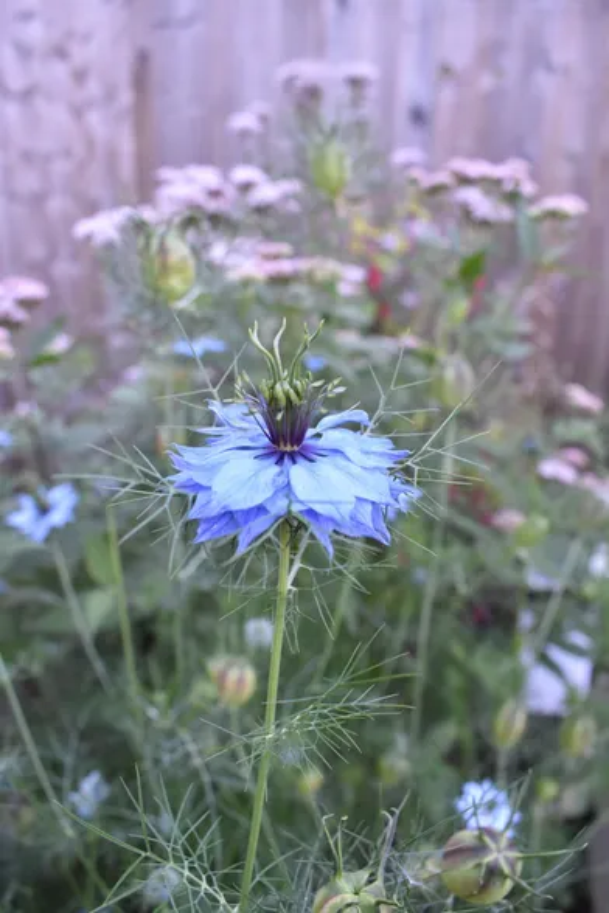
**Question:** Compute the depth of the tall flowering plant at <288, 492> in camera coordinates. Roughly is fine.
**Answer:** Roughly 26 centimeters from the viewpoint.

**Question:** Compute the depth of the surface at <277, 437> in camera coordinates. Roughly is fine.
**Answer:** Roughly 27 centimeters from the viewpoint.

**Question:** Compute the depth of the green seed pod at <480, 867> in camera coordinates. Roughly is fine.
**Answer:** Roughly 29 centimeters from the viewpoint.

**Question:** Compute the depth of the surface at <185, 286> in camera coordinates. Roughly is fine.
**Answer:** Roughly 44 centimeters from the viewpoint.

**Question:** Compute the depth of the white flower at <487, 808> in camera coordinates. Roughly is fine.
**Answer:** Roughly 36 centimeters from the viewpoint.

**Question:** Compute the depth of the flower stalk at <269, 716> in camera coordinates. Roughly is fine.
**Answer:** Roughly 27 centimeters from the viewpoint.

